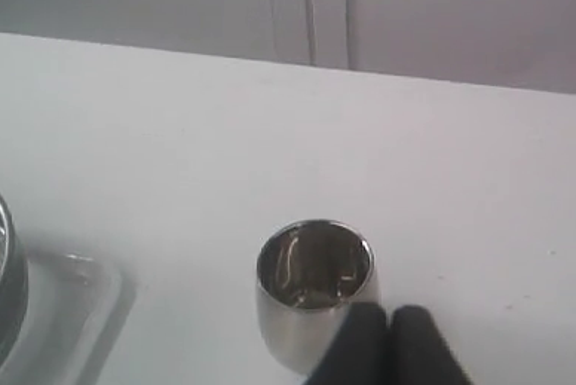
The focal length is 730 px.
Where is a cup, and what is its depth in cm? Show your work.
Location: (316, 269)
Edges: (263, 333), (358, 233)
Apparent size = sqrt((358 - 263)^2 + (333 - 233)^2) = 138 px
Actual size: about 8.2 cm
Distance = focal length * actual size / apparent size = 730 * 8.2 / 138 = 43.4 cm
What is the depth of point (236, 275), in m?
0.53
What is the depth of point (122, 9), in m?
1.26
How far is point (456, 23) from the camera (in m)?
1.15
